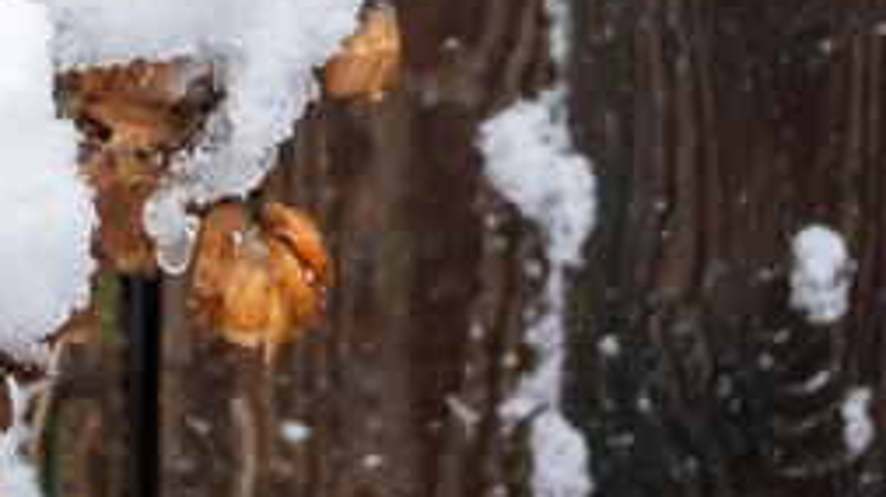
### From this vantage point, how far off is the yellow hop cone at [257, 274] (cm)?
about 54.9 centimetres

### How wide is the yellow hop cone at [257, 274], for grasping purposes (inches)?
about 1.0 inches

